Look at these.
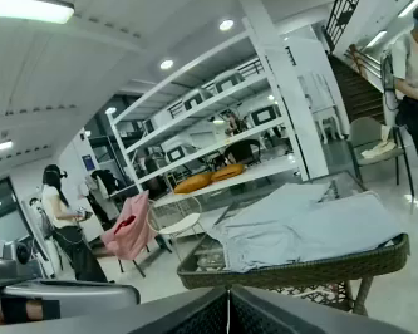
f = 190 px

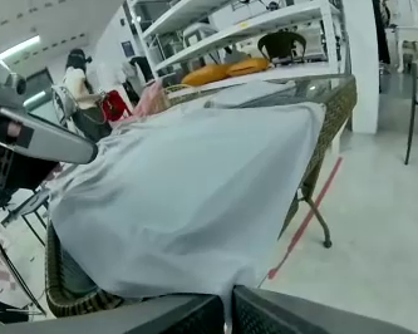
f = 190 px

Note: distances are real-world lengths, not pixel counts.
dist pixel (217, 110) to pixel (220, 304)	0.29 m
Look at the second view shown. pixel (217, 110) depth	0.32 m
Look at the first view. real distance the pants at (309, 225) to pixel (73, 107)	4.20 m
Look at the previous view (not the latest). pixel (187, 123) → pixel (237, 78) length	0.89 m
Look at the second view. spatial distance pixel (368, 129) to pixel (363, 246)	1.23 m
